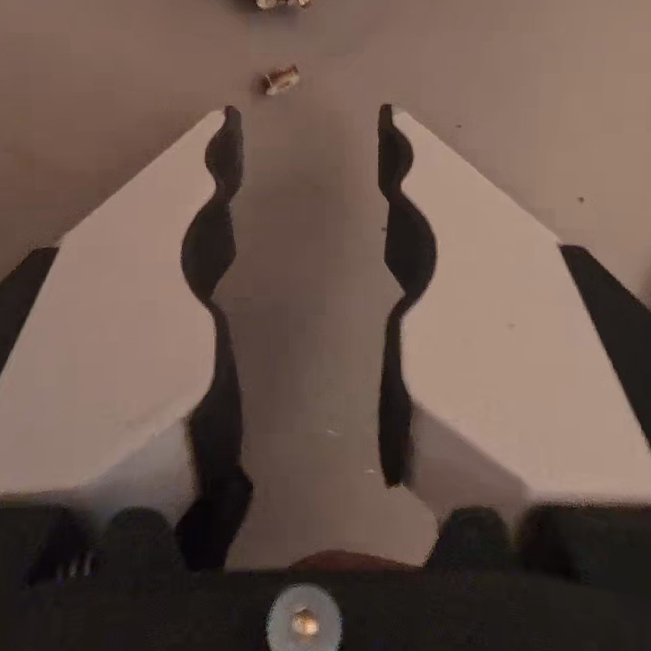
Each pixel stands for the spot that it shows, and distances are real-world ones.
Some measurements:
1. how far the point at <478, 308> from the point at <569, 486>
As the crow flies, the point at <478, 308> to the point at <569, 486> is 2.4 centimeters.
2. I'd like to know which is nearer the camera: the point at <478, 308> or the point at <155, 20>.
Measured from the camera, the closer of the point at <478, 308> and the point at <155, 20> is the point at <478, 308>.
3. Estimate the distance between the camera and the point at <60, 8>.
The point at <60, 8> has a depth from the camera of 16.2 centimeters.
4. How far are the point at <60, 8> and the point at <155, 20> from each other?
The point at <60, 8> and the point at <155, 20> sit about 2.7 centimeters from each other.
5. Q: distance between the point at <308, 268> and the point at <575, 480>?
The vector from the point at <308, 268> to the point at <575, 480> has a length of 11.3 centimeters.
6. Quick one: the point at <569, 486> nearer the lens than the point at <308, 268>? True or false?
True
